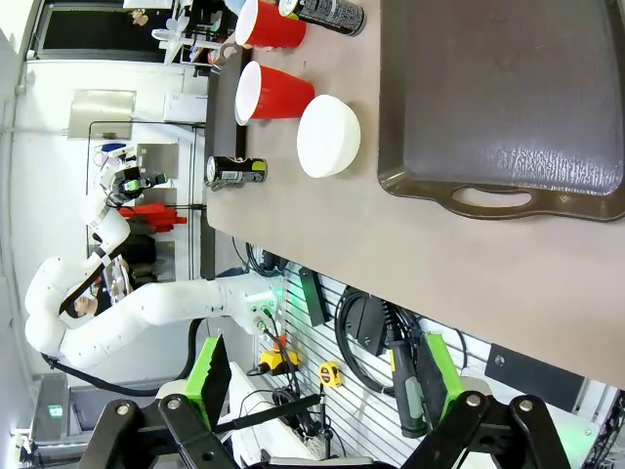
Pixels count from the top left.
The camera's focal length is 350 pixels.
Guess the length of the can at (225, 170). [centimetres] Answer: roughly 12.0cm
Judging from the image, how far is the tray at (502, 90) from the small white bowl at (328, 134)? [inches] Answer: roughly 9.2in
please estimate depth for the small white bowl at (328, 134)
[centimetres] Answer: roughly 45.4cm
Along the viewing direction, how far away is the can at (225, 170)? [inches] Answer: roughly 26.3in
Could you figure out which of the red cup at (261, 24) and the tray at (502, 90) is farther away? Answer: the red cup
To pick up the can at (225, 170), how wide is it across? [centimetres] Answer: roughly 5.1cm
